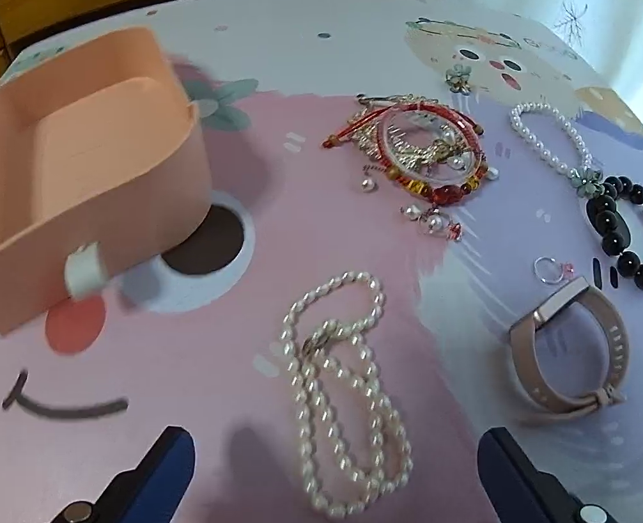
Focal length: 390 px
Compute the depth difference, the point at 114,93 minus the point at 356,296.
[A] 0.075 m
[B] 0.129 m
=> A
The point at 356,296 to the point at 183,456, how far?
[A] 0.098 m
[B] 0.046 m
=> A
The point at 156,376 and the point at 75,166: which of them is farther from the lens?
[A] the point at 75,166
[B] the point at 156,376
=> A
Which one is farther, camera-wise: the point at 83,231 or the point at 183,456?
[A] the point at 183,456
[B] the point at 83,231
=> B
